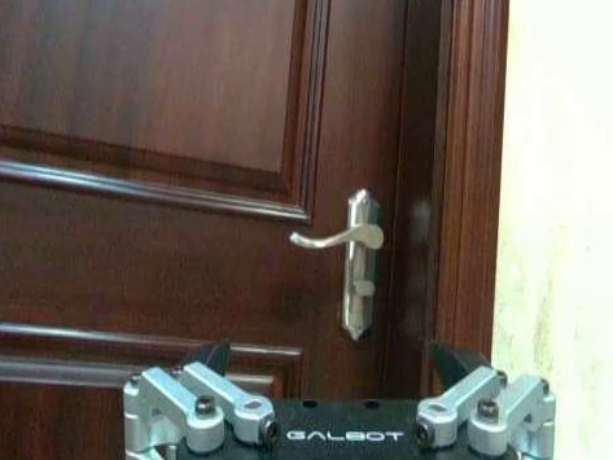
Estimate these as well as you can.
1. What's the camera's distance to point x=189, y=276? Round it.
51cm
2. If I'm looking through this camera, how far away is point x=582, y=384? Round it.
51cm
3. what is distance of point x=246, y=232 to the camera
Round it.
53cm
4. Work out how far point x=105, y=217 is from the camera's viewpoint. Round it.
49cm
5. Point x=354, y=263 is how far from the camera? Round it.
54cm
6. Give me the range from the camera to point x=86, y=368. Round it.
49cm
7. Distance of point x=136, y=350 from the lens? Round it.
50cm
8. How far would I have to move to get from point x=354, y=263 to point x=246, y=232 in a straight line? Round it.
14cm
